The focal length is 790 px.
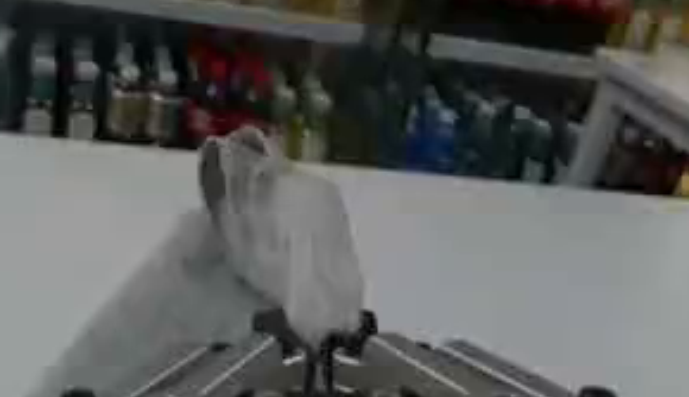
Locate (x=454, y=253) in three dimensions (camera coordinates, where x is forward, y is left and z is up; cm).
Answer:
(58.1, -7.7, -3.8)

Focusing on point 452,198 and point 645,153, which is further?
point 645,153

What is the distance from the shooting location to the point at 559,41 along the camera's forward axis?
1590 millimetres

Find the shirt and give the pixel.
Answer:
(276, 217)

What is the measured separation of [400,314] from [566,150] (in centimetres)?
127.9

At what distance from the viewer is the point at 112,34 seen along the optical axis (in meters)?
1.468

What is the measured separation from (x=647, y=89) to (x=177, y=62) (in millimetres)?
818

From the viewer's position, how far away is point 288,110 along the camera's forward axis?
1.445 metres

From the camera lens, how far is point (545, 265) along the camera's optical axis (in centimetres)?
60.3

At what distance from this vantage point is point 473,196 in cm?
68.3

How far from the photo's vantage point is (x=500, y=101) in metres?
1.647

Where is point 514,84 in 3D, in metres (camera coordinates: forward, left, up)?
(1.779, -0.373, 0.258)

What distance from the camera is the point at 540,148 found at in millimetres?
1666

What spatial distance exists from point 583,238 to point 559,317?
13.7 cm

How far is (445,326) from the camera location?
492 millimetres

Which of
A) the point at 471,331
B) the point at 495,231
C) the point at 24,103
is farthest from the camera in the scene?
the point at 24,103

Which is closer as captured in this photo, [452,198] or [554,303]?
[554,303]

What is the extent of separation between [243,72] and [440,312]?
0.984 meters
